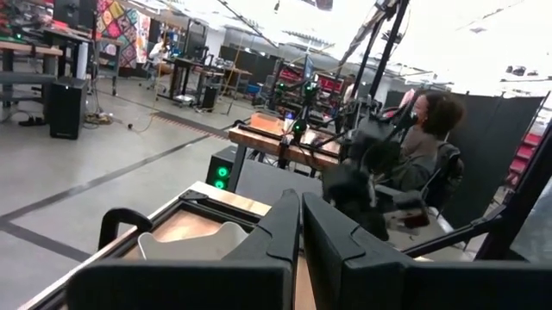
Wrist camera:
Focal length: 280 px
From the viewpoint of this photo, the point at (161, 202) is 232 cm away.
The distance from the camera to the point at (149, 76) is 581 cm.
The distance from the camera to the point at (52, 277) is 138 cm.
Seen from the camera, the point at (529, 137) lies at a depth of 297 cm.
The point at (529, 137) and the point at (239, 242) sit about 370 cm from each other.
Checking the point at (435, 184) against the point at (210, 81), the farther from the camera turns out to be the point at (210, 81).
